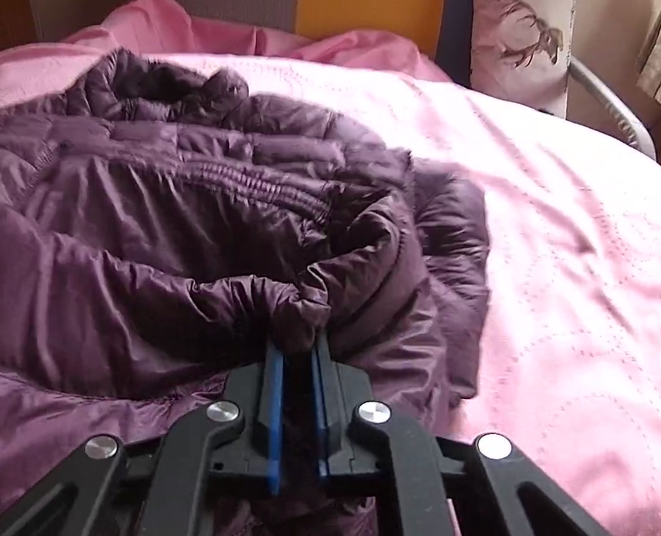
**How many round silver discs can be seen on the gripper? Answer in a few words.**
Four silver discs

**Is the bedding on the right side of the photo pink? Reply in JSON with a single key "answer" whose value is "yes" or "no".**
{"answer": "yes"}

**the depth at the point at (113, 303)? Report lengths in centimetres.**
13.3 centimeters.

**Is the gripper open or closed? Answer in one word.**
Closed

